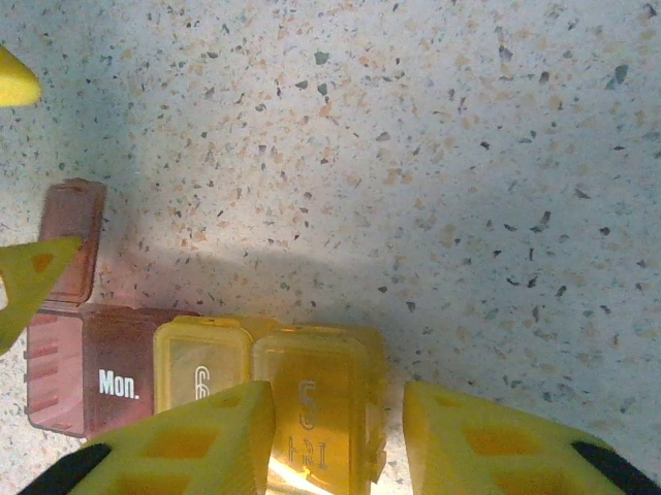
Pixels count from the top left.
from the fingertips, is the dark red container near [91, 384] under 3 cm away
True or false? False
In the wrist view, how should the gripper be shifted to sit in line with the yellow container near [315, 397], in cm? left 0.5; up 0.2
